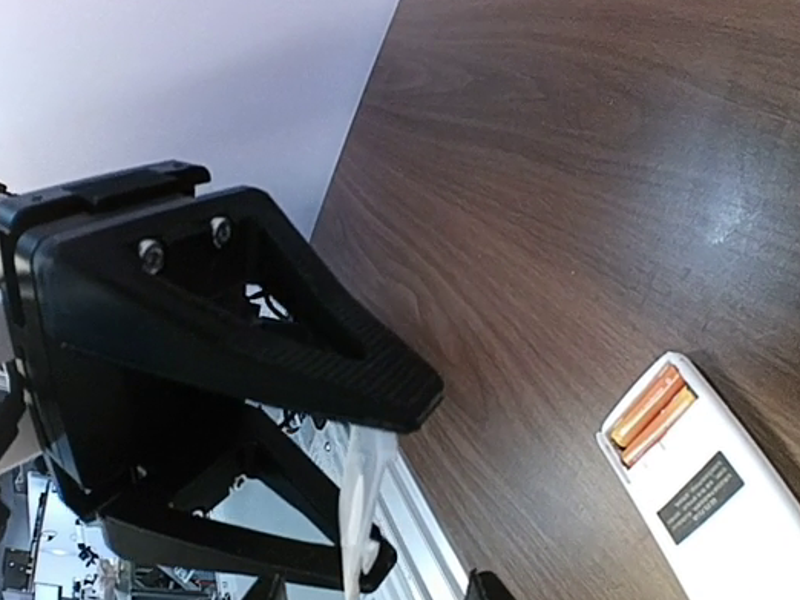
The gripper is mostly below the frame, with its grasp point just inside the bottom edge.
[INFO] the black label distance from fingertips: 13.9 cm.
